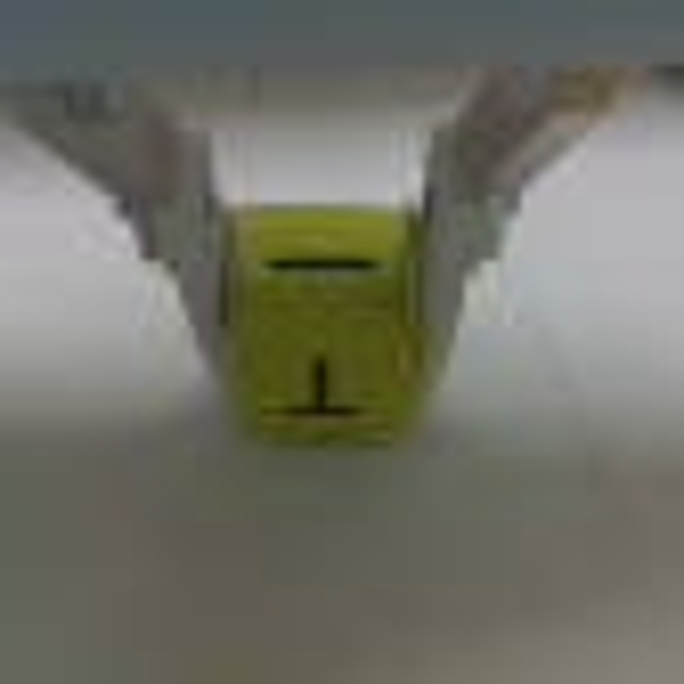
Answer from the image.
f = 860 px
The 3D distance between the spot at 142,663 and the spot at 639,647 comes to 9.2 cm.
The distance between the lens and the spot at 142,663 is 15.3 cm.
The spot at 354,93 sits 25.1 cm from the camera.
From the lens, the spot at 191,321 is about 18.2 cm away.
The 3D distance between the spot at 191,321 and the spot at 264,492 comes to 4.0 cm.
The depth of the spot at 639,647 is 16.3 cm.
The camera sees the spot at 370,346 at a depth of 17.9 cm.
